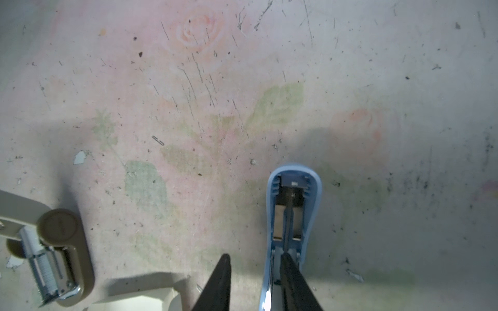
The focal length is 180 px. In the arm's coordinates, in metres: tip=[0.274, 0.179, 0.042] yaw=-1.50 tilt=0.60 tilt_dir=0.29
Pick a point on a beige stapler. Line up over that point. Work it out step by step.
Beige stapler: pixel (52, 244)
Going straight down, the gripper lands at: (258, 243)
Error right in the picture ≈ -0.140 m
Error up in the picture ≈ 0.001 m
Picture right, in the arm's axes = (cos(yaw), sin(yaw)) = (cos(-1.50), sin(-1.50)) = (0.071, -0.997)
Picture up, in the arm's axes = (-sin(yaw), cos(yaw)) = (0.997, 0.071)
Move = error right · picture right + error up · picture up = -0.140 · (0.071, -0.997) + 0.001 · (0.997, 0.071) = (-0.009, 0.140) m
Goal = tip + move = (0.274, 0.179) + (-0.009, 0.140) = (0.265, 0.319) m
Distance to move = √((-0.009)² + 0.140²) = 0.140 m
Lined up already (within 0.02 m)? 0.140 ≥ 0.02, so no
